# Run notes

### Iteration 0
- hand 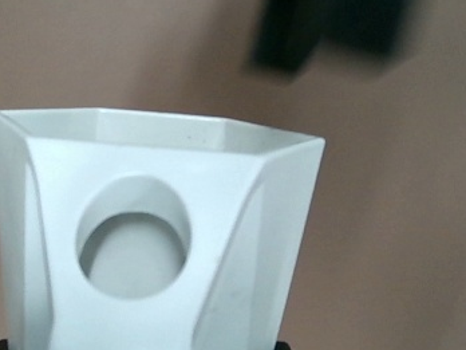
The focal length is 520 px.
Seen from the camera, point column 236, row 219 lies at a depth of 10.1 cm.
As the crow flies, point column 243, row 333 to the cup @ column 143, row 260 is 3.2 cm.

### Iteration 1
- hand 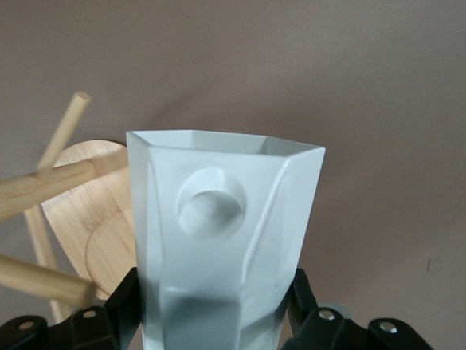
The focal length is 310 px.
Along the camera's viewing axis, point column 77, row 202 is 36.1 cm out.
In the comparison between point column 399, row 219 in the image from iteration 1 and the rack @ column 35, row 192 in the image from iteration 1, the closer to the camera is the rack @ column 35, row 192 in the image from iteration 1.
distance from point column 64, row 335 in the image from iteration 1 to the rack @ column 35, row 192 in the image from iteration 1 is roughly 14.2 cm

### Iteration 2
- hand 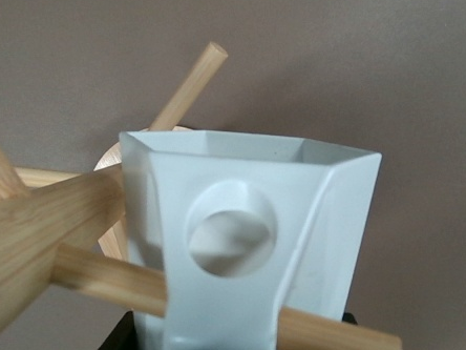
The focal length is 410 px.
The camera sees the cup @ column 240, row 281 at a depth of 9.3 cm.
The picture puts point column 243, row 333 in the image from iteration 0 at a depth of 11.7 cm.
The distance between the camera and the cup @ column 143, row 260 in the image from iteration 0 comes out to 10.1 cm.
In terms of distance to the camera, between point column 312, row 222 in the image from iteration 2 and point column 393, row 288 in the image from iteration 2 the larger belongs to point column 393, row 288 in the image from iteration 2.
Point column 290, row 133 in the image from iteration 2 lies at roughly 35.7 cm from the camera.
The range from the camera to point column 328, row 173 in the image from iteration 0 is 54.1 cm.
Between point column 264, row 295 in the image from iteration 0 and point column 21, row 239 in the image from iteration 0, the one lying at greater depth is point column 264, row 295 in the image from iteration 0.
